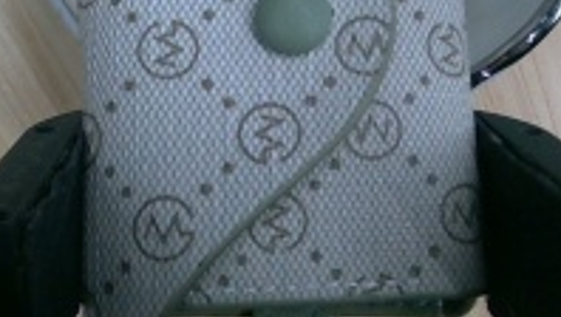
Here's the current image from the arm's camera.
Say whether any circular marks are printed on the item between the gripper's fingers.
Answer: Yes, there are.
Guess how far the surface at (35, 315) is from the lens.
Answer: Estimated at 6.9 cm.
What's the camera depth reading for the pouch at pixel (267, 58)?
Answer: Close to 8.5 cm.
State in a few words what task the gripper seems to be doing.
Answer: Grasping a patterned pouch or wallet
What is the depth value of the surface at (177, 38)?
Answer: About 8.3 cm from the camera.
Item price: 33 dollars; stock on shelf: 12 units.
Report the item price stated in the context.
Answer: 33 dollars
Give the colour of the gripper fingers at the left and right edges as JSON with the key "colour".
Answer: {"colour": "black"}
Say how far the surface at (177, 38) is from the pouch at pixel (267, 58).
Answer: 1.3 cm
